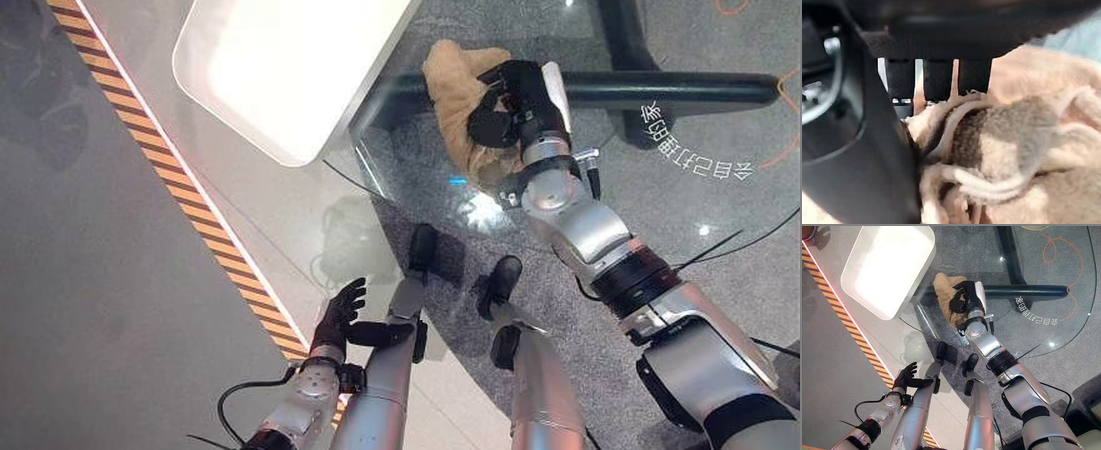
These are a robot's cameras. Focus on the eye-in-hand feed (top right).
Prompt: how far away is the point at (951,50) from the camera in this shot
No need to be exact.
Response: 80 mm

Prompt: Which is further into the scene, the point at (905,90) or the point at (859,215)?
Response: the point at (905,90)

Prompt: What depth would a depth sensor at the camera report for the point at (893,140)? No need to be exact.
Response: 75 mm

Prompt: Work out how far the point at (854,181) is from the camera's viewpoint. No need to be exact.
Response: 68 mm

Prompt: depth of the point at (895,202)
No need to be exact.
Response: 81 mm

